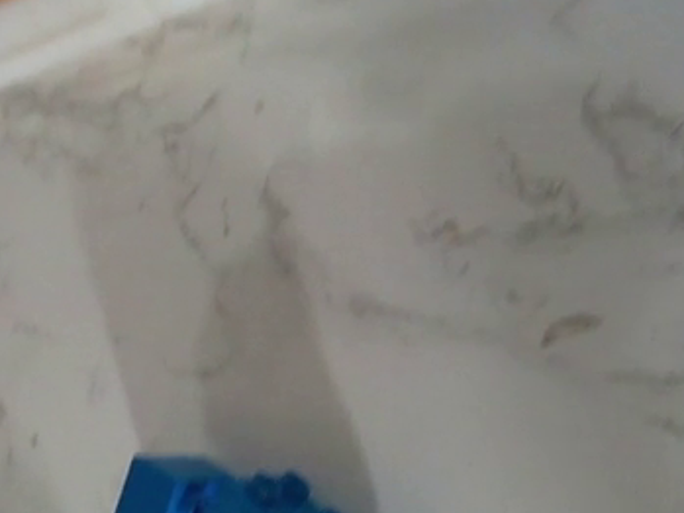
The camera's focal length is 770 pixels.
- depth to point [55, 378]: 28.8cm.
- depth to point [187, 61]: 28.9cm.
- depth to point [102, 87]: 30.9cm.
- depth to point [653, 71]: 21.1cm.
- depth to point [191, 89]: 28.5cm.
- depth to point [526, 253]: 21.5cm.
